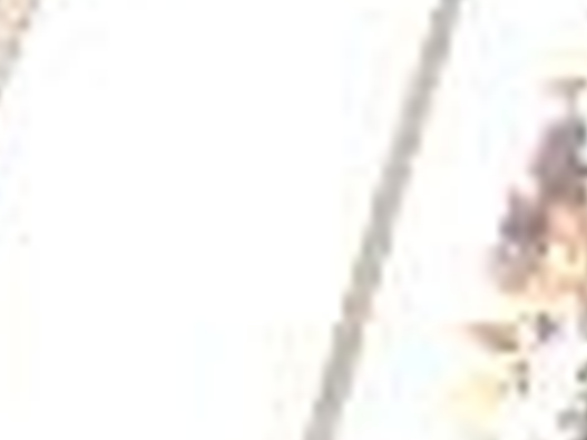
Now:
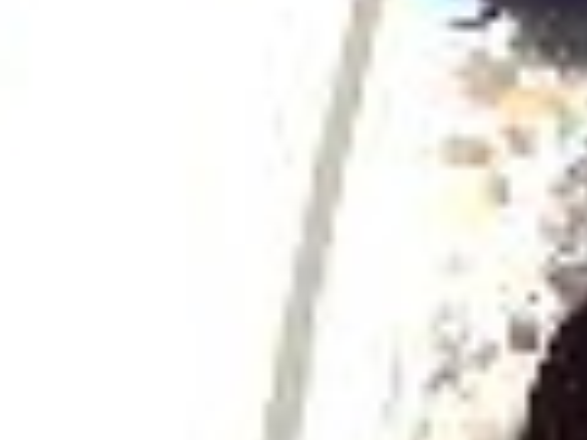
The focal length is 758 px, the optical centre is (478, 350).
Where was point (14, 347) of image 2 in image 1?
out of view
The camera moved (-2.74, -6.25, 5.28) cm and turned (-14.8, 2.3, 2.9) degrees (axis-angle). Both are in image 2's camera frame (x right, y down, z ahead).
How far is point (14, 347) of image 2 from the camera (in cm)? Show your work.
Match in image 1: out of view, so can't triangulate
Depth ≈ 161.8 cm
